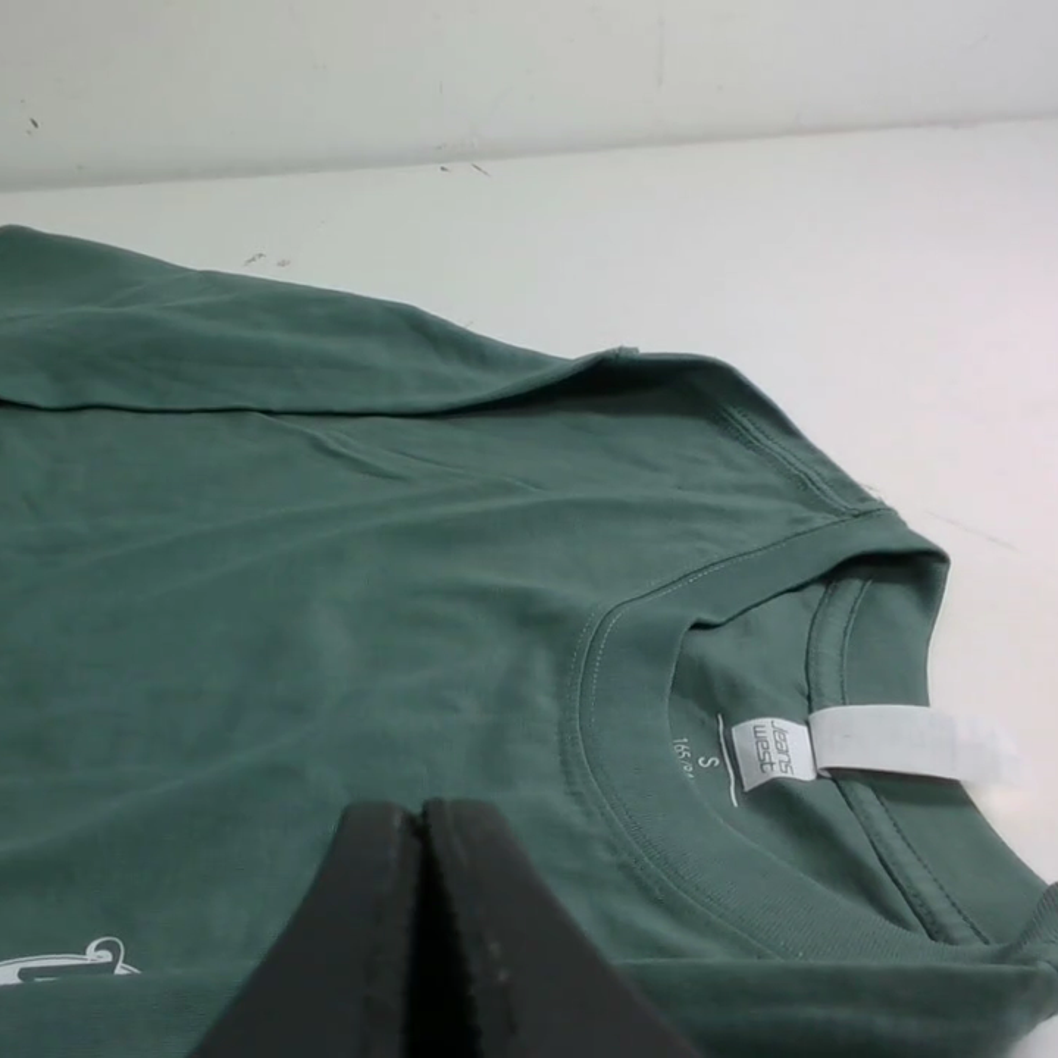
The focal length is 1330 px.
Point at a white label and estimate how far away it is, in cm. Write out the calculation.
Location: (770, 739)
Endpoints: (737, 757), (811, 745)
Apparent span = √((811 − 737)² + (757 − 745)²) = 75 px
True span ≈ 1.7 cm
Depth = focal length × true span / apparent span = 1330 × 1.7 / 75 = 30.1 cm
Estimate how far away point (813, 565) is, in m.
0.369
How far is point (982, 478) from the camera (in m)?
0.432
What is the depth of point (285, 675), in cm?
35.8
